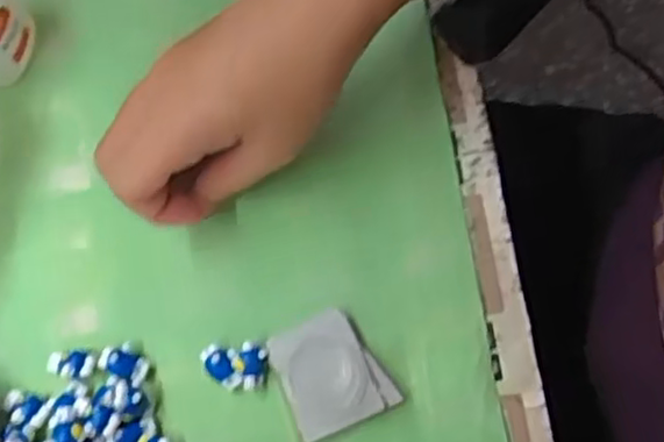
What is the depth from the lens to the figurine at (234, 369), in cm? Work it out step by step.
Edges: (202, 365), (269, 365)
Physical span across the line of sight: about 3.0 cm
Span in the image = 269 - 202 = 67 px
Focal length: about 790 px
Depth = focal length * physical span / span in the image = 790 * 3.0 / 67 = 35.4 cm
